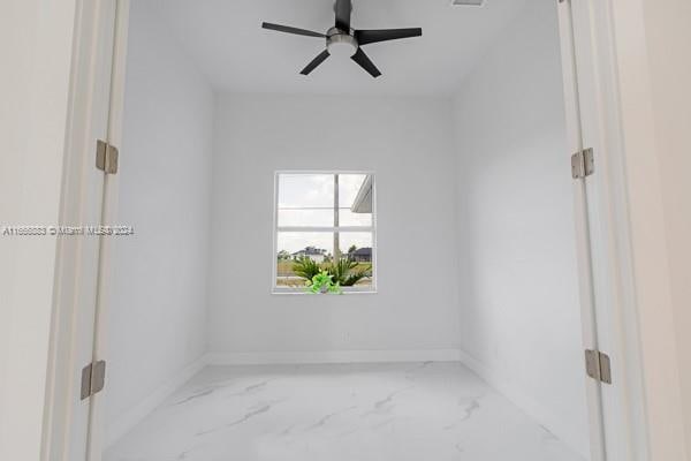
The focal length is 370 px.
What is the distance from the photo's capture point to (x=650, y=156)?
35.9 inches

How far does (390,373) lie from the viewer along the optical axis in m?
3.58

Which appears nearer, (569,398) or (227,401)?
(569,398)

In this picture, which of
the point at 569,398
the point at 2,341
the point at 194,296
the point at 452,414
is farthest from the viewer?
the point at 194,296

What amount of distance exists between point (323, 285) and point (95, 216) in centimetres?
334

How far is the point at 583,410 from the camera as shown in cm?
207

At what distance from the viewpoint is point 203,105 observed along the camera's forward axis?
381 cm

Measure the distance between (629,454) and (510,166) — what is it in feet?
7.97

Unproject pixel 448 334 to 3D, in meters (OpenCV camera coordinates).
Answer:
(1.14, 1.15, 4.09)

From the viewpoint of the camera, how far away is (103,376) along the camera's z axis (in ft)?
3.12

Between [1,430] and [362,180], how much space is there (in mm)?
3930

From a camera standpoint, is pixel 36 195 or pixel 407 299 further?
pixel 407 299

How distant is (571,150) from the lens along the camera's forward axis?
1078mm

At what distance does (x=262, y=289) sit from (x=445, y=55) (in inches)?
118

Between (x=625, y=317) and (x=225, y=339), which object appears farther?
(x=225, y=339)

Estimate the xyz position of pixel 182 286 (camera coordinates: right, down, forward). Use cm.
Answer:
(-146, 50, 331)

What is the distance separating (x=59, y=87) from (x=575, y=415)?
109 inches

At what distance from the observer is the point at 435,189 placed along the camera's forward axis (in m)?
4.27

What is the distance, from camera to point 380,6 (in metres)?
2.83

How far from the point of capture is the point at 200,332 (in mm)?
3758

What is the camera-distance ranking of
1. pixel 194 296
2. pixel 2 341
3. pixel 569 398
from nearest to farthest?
pixel 2 341 < pixel 569 398 < pixel 194 296

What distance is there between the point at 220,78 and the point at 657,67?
12.5 ft

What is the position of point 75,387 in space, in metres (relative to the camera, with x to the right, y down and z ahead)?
(-0.62, 0.36, 0.84)
